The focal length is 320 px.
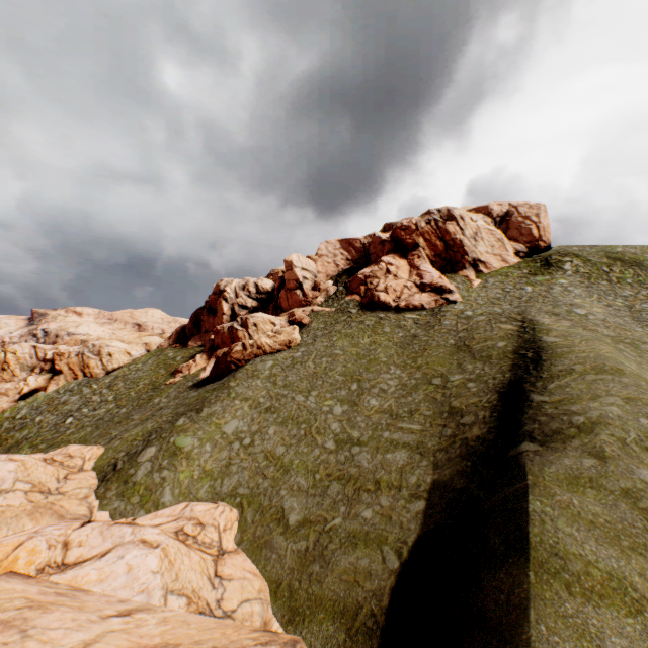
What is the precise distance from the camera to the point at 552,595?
28.8 ft

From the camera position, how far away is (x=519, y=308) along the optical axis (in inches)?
1374

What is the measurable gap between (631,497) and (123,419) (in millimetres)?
41084

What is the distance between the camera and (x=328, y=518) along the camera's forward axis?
17.8 meters

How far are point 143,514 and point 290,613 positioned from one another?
471 inches

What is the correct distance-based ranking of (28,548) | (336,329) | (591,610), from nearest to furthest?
(591,610) < (28,548) < (336,329)

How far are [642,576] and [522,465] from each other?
4.55 m

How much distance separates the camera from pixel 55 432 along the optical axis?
1539 inches

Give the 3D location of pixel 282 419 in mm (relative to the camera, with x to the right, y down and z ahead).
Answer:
(-3397, 7927, 26844)

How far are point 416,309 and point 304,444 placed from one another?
79.0ft

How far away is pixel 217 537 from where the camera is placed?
1784 centimetres

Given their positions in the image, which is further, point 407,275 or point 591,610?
point 407,275

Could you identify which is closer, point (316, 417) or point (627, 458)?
point (627, 458)

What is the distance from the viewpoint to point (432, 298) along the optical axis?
41594 millimetres

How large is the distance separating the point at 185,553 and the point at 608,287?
48.5 m

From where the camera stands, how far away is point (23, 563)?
1271 centimetres

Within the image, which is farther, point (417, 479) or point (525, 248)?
point (525, 248)

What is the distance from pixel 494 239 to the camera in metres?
49.6

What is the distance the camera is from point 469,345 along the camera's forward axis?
30500 mm

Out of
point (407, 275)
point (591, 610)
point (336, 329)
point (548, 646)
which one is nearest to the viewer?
point (548, 646)

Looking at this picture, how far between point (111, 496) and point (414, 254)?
43.7 m

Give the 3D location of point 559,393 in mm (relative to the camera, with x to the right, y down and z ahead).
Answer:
(12942, 3813, 17812)

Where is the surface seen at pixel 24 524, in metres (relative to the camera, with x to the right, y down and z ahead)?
(-14.48, 9.73, 15.68)
